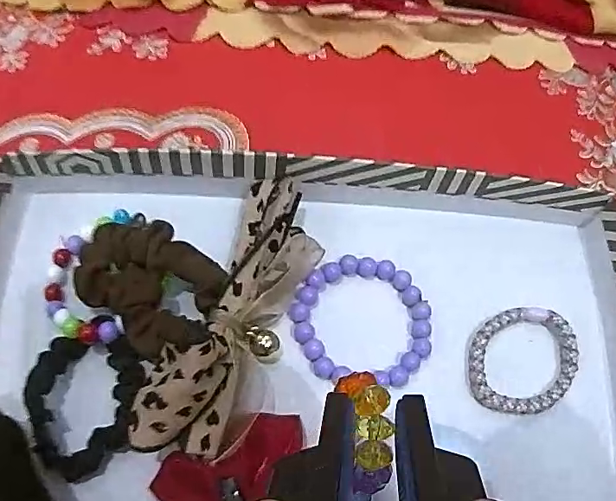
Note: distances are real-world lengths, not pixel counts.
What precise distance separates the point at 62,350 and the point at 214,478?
0.294ft

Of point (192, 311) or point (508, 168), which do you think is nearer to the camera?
point (192, 311)

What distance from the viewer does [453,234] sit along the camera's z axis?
0.276m

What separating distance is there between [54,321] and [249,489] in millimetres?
122

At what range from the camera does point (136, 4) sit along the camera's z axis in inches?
13.36

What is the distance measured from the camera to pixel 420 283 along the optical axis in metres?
0.262

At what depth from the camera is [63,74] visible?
313 mm

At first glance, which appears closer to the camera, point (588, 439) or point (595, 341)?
point (588, 439)

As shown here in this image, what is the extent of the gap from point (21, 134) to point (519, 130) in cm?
31.5

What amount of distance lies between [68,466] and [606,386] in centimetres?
26.8

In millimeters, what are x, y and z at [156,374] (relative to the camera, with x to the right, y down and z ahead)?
(-60, 47, 198)

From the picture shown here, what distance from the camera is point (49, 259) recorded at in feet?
0.824

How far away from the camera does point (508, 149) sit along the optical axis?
314 millimetres

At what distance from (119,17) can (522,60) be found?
0.291 metres

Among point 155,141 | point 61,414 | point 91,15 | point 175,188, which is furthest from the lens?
point 91,15

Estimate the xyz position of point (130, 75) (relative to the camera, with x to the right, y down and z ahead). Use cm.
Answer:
(-11.4, -11.1, 31.4)

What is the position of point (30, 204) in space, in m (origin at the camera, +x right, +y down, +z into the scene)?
(-0.152, -0.027, 0.263)

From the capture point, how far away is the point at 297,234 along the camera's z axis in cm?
24.6

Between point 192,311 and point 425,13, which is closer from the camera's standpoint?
point 192,311

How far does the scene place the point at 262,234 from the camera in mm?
234

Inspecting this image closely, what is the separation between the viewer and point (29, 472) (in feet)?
0.581

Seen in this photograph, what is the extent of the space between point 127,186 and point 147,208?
1.6cm

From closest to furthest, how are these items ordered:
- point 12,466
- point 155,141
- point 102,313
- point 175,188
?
point 12,466 → point 102,313 → point 175,188 → point 155,141
